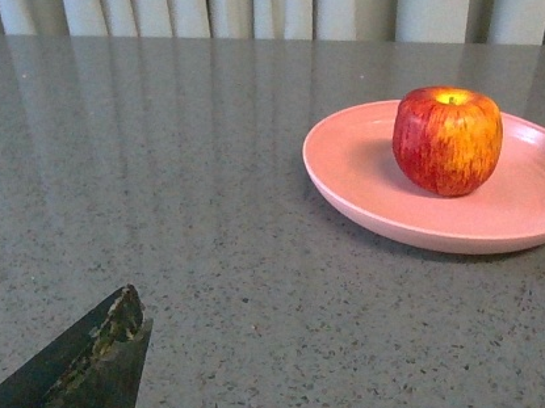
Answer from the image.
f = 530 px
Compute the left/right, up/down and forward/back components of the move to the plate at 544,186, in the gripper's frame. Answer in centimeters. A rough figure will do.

right 15, down 11, forward 23

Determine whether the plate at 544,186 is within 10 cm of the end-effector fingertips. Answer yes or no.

no

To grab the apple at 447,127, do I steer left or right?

right

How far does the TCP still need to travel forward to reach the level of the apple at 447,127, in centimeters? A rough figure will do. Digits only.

21

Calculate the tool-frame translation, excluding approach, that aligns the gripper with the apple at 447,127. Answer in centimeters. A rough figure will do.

right 8, down 6

